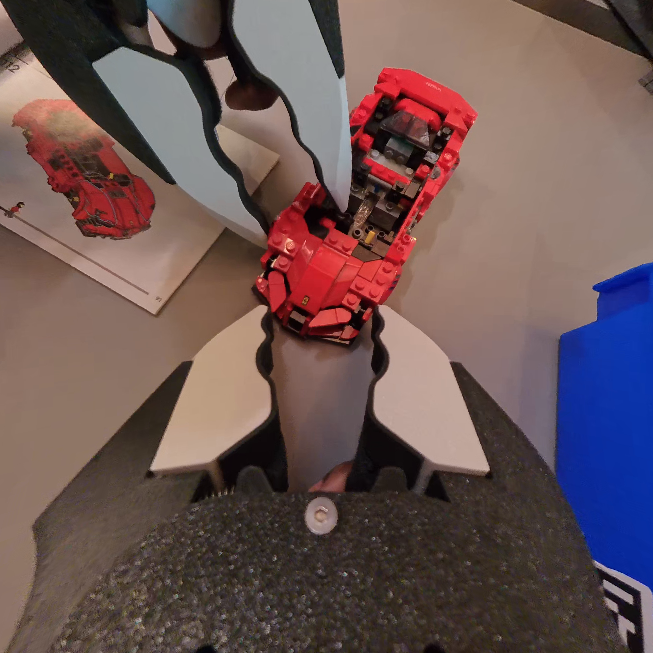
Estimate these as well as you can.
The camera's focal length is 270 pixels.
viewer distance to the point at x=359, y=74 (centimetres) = 20.7
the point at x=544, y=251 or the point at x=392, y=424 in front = point at x=392, y=424
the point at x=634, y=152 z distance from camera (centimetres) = 21.5
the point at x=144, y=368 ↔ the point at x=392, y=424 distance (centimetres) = 13.0
